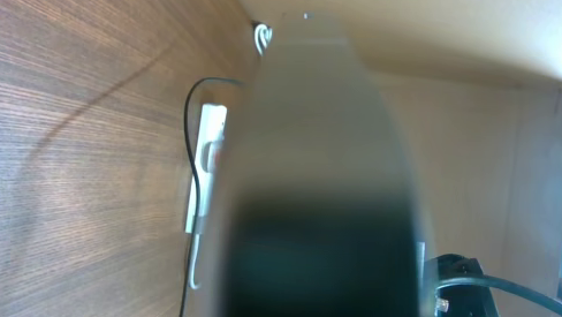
depth of the surface at column 179, row 206: 21.6 inches
est. distance the surface at column 151, row 179 to the surface at column 137, row 98: 4.1 inches
the surface at column 151, row 179 depth from viewpoint: 18.2 inches
